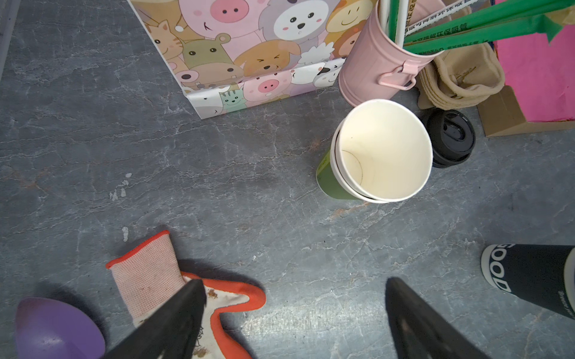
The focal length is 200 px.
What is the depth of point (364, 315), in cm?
27.1
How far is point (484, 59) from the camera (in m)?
0.291
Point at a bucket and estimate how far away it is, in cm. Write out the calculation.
Location: (380, 70)
Endpoints: (354, 45), (410, 88)
Size in pixels = √((410 - 354)² + (88 - 45)²) = 71 px
Physical size ≈ 9.0 cm
Depth = focal length · physical size / size in pixels = 200 · 9.0 / 71 = 25.4 cm
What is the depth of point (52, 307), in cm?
21.5
